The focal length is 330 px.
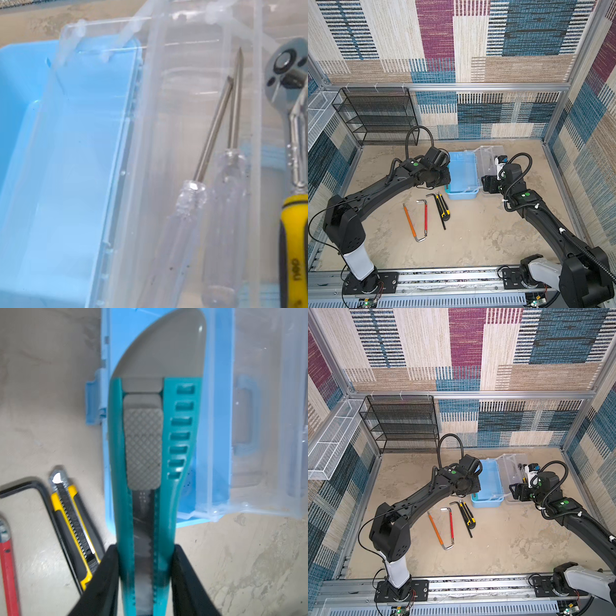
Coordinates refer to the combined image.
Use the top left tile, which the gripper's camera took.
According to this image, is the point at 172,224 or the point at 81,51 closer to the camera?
the point at 172,224

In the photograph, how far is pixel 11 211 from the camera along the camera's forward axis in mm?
316

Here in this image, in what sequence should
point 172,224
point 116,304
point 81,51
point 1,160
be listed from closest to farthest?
point 116,304 → point 172,224 → point 81,51 → point 1,160

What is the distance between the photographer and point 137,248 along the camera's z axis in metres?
0.162

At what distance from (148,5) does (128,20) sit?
19mm

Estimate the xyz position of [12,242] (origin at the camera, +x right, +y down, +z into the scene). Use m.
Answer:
(-0.138, 0.081, 0.302)

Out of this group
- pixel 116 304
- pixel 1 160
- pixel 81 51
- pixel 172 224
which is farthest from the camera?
pixel 1 160

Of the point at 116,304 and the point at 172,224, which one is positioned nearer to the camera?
the point at 116,304

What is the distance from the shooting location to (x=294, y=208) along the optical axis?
154 millimetres

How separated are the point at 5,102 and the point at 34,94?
0.134ft

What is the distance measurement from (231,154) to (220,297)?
6.9cm

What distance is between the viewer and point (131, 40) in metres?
0.294

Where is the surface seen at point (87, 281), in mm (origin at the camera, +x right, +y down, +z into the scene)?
(-57, 102, 270)

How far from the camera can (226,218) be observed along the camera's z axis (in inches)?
6.37

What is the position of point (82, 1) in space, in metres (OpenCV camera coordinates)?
(-0.102, -0.191, 0.479)

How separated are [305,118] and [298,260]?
67 millimetres

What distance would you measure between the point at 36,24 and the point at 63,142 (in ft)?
0.668

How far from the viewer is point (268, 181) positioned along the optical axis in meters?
0.171

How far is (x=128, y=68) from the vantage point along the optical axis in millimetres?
326

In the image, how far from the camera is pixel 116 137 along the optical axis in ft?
1.123

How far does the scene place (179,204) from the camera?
16.9 centimetres

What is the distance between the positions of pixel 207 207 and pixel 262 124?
0.051m

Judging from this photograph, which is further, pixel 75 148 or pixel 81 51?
pixel 75 148
